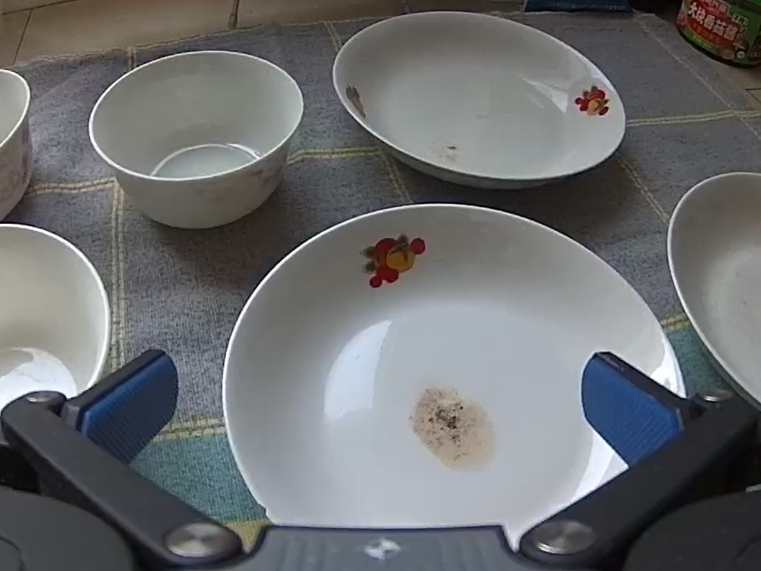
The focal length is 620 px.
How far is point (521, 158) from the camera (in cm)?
35.9
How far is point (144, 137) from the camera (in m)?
0.32
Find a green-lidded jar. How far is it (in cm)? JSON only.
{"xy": [733, 8], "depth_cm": 46.5}
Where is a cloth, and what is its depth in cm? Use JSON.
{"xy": [649, 174], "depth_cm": 36.8}
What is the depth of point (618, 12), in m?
0.54
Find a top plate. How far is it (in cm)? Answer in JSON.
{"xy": [478, 98], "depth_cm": 39.9}
